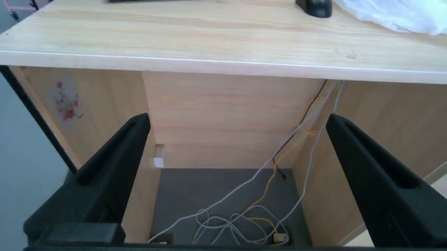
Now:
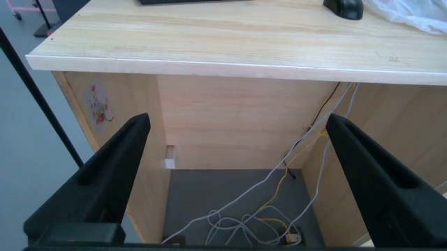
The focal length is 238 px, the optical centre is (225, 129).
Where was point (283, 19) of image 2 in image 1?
[250, 16]
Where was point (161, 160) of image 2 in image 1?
[150, 159]
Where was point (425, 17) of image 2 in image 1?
[391, 15]
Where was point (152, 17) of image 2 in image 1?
[115, 13]
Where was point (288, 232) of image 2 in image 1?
[276, 231]
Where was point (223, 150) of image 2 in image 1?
[212, 149]
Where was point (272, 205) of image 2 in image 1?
[261, 204]
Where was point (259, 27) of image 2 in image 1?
[222, 24]
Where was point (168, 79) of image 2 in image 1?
[154, 77]
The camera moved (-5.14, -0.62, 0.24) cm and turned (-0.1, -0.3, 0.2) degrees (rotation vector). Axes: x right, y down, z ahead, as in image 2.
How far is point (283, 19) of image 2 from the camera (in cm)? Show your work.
Match in image 1: (250, 16)
Lens distortion: small
Without the rotation = (250, 16) rotated by (0.1, 0.3, -0.2) degrees = (251, 15)
Disparity in x = 251 - 283 = -32 px
Pixels from centre = 251 - 225 = 26 px
Depth = (focal length * move right - pixels from centre * move ahead) / disparity = (238 * (-5.14) - 26 * 0.24) / (-32) = (-1223.32 - 6.24) / (-32) = -1229.56 / (-32) = 38.4 cm
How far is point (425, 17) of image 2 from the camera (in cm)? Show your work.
Match in image 1: (391, 15)
Lens distortion: small
Without the rotation = (391, 15) rotated by (0.1, 0.3, -0.2) degrees = (393, 13)
Disparity in x = 393 - 425 = -32 px
Pixels from centre = 393 - 225 = 168 px
Depth = (focal length * move right - pixels from centre * move ahead) / disparity = (238 * (-5.14) - 168 * 0.24) / (-32) = (-1223.32 - 40.32) / (-32) = -1263.64 / (-32) = 39.5 cm
